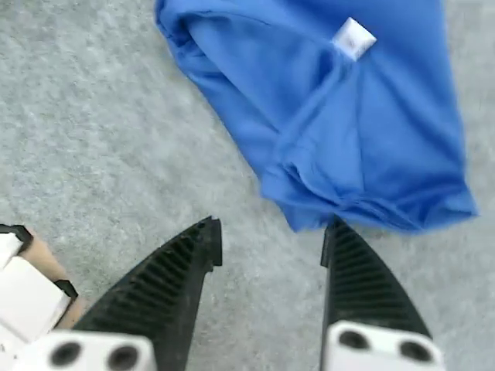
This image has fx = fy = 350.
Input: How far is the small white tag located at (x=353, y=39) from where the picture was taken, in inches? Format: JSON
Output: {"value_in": 7.7}
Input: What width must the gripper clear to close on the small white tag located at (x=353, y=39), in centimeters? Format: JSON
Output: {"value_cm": 1.9}
